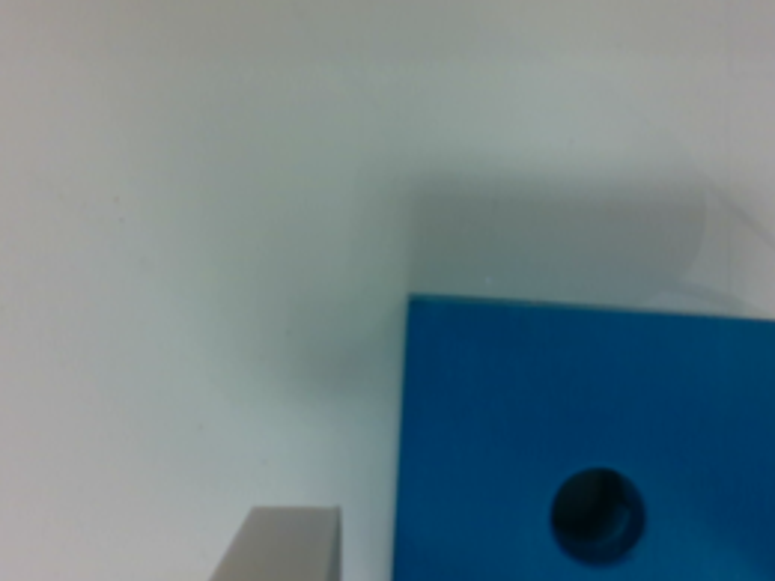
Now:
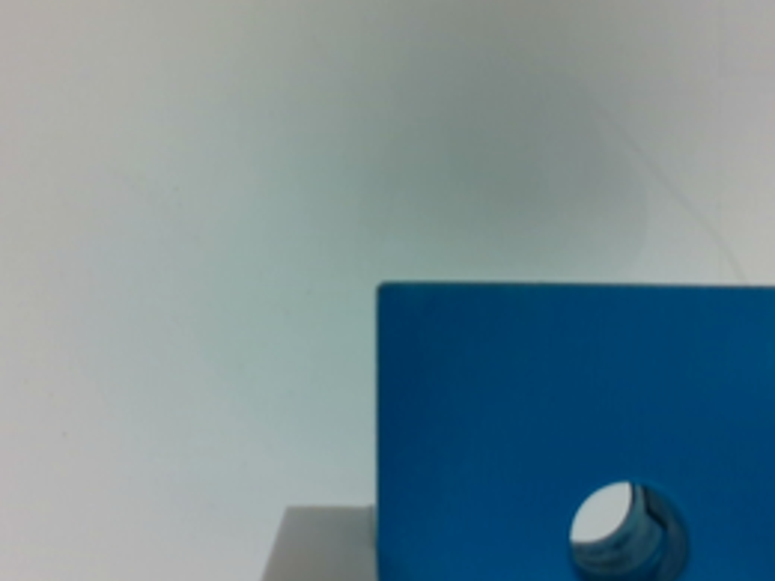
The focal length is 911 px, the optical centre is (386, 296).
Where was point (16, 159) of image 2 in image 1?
out of view
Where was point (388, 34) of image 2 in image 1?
[387, 5]
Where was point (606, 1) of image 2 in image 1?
out of view
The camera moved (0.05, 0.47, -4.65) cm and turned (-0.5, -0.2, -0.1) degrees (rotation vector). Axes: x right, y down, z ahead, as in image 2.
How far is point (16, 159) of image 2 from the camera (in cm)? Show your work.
Match in image 1: out of view, so can't triangulate
Estimated depth ≈ 25.6 cm
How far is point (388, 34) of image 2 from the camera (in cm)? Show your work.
Match in image 1: (387, 5)
Lens distortion: small
Corrected for the turn = (387, 5) rotated by (0.5, 0.2, 0.1) degrees = (391, -4)
Shift in y = -4 − 34 = -38 px
Pixels from centre = -4 − 296 = -300 px
Depth = (focal length × move down − pixels from centre × move ahead) ÷ shift = (911 × 0.47 − (-300) × (-4.65)) ÷ (-38) = (428.17 − 1395) ÷ (-38) = -966.83 ÷ (-38) = 25.4 cm
